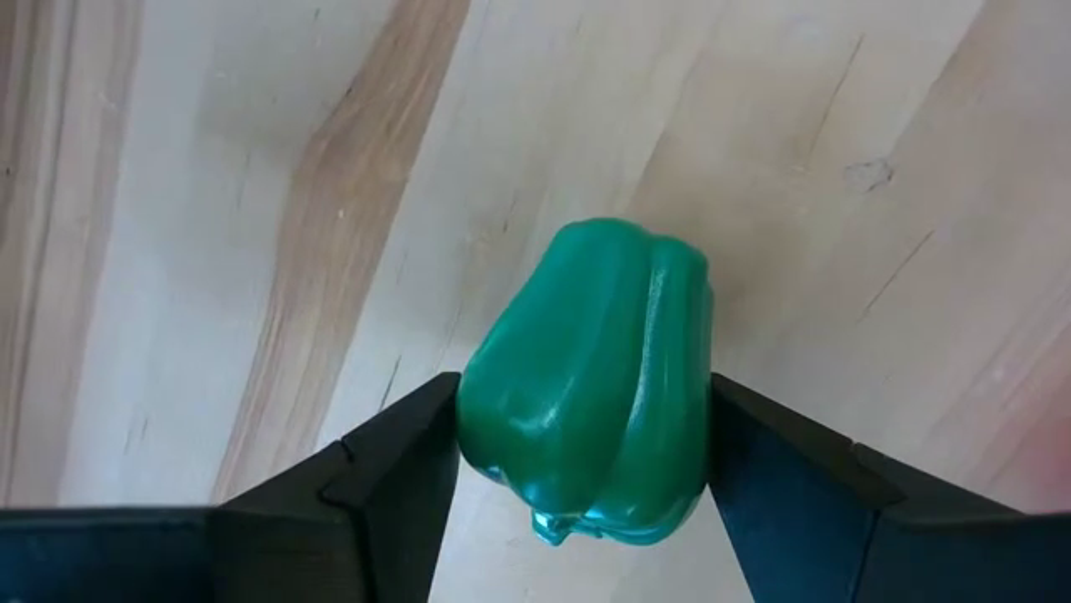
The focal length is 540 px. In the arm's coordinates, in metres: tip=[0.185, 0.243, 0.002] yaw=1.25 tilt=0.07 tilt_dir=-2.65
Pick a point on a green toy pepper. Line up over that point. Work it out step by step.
Green toy pepper: at (589, 384)
Spot straight below the gripper: (589, 400)
Error right in the image ~ -0.001 m
Error up in the image ~ 0.011 m
Image right, in the arm's axes = (cos(yaw), sin(yaw)) = (cos(1.25), sin(1.25)) = (0.315, 0.949)
Image up, in the arm's axes = (-sin(yaw), cos(yaw)) = (-0.949, 0.315)
Move = error right * image right + error up * image up = -0.001 * (0.315, 0.949) + 0.011 * (-0.949, 0.315) = (-0.011, 0.003) m
Target = tip + move = (0.185, 0.243) + (-0.011, 0.003) = (0.174, 0.246) m
Distance to move = sqrt((-0.011)**2 + 0.003**2) = 0.011 m
Lined up to begin with (within 0.02 m)? 0.011 < 0.02, so yes
